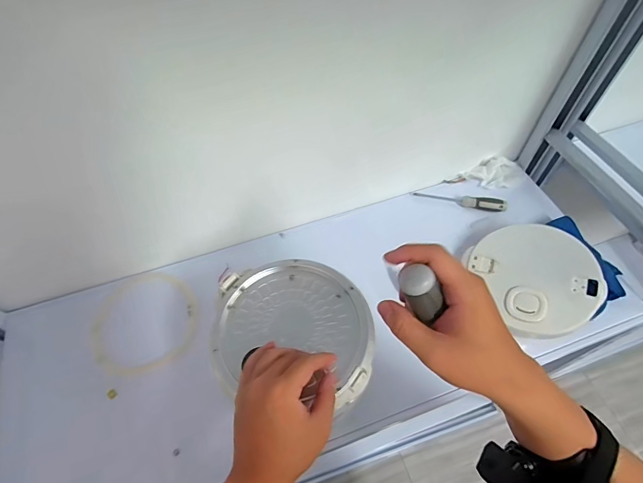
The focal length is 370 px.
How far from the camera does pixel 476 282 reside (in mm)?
294

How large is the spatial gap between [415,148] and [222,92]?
0.429 metres

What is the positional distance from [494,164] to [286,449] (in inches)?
28.86

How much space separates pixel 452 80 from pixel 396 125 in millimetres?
137

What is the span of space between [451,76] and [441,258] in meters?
0.568

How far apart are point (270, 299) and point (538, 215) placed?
0.623 metres

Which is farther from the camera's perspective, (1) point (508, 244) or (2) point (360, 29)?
(2) point (360, 29)

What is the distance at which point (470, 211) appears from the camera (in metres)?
0.778

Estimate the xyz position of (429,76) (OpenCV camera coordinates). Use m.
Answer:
(0.215, -0.328, 0.740)

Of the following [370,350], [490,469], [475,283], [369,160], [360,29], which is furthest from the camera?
[369,160]

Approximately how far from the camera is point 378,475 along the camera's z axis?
1.349 metres

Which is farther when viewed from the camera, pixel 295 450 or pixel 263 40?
pixel 263 40

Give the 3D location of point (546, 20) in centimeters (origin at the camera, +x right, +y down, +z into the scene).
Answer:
(37.8, -37.1, 62.3)

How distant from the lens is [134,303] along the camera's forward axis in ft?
2.248

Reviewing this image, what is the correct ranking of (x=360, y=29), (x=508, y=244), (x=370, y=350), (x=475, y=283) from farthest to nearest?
(x=360, y=29), (x=508, y=244), (x=370, y=350), (x=475, y=283)

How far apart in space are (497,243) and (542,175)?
1.147 feet

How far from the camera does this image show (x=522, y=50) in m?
0.665

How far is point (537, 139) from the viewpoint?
807mm

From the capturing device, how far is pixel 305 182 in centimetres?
84.2

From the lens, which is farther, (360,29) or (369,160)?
(369,160)

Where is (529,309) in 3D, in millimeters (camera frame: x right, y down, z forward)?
(349, 114, 623)

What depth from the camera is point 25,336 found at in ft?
2.168

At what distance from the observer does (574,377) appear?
1.510 meters
